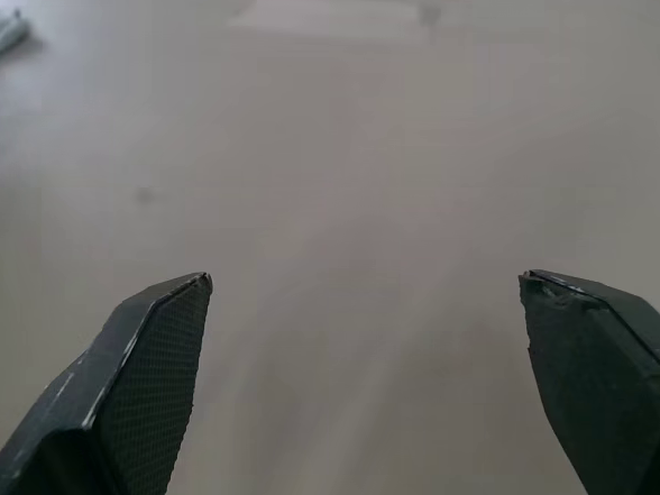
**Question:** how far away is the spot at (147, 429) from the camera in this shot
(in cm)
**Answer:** The depth is 6.7 centimeters.

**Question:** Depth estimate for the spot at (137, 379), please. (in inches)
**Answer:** I'd estimate 2.5 inches.

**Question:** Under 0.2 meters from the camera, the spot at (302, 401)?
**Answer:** yep

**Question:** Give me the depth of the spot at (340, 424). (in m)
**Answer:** 0.126 meters, roughly.

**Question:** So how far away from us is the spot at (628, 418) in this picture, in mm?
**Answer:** It's roughly 64 millimeters from the lens.

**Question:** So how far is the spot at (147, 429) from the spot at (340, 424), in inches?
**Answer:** Looks like 2.8 inches.

